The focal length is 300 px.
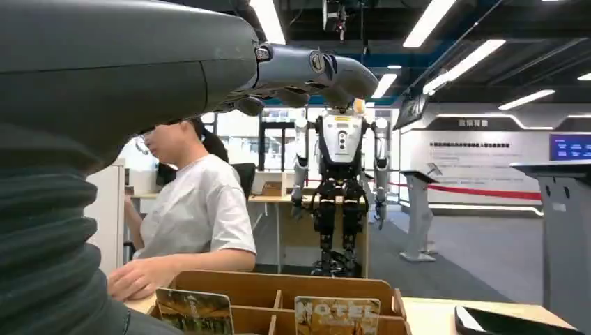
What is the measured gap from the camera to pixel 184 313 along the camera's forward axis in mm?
197

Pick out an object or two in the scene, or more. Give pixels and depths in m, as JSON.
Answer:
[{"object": "cards", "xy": [338, 316], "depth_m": 0.178}]

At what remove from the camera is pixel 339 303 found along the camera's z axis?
17.5 cm

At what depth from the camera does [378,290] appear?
0.229 m
